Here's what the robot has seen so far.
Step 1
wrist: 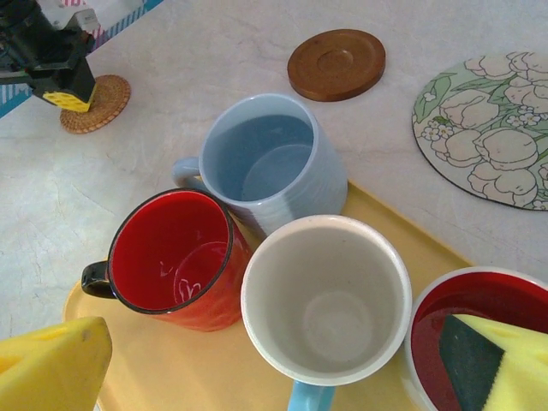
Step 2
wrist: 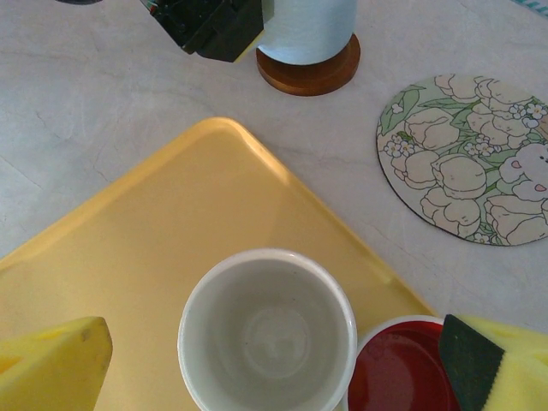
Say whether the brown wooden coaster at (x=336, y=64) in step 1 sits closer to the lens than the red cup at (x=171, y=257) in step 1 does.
No
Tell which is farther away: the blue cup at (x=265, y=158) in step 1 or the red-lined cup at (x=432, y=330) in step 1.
The blue cup
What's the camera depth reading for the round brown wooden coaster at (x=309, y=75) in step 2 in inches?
13.4 inches
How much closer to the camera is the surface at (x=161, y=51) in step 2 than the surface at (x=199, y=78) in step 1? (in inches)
2.4 inches
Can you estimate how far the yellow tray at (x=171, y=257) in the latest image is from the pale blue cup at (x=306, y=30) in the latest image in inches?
8.8 inches
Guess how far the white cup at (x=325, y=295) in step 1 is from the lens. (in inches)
10.1 inches
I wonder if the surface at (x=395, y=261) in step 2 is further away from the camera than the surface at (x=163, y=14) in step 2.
Yes
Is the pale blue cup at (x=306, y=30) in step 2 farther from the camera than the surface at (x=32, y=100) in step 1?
No
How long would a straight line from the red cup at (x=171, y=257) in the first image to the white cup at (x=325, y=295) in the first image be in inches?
5.1 inches
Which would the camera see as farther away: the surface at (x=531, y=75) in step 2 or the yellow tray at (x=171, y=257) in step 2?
The surface at (x=531, y=75) in step 2
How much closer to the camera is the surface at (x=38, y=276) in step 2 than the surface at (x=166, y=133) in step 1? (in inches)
5.0 inches
